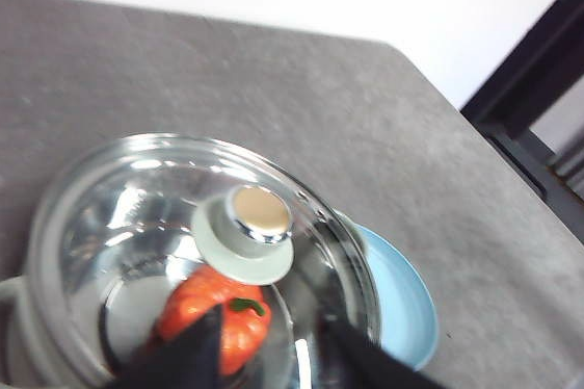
Q: Toward which side of the image, left or right, must the handle at pixel column 5, row 290 move to be horizontally centred?
A: Right.
Q: Moving the handle at pixel column 5, row 290 horizontally to reach the lid at pixel column 153, row 206: right or left?
A: Right.
Q: If the robot picked up the handle at pixel column 5, row 290 and carried it over to the lid at pixel column 153, row 206, would it move up or down in the image?
A: Up.
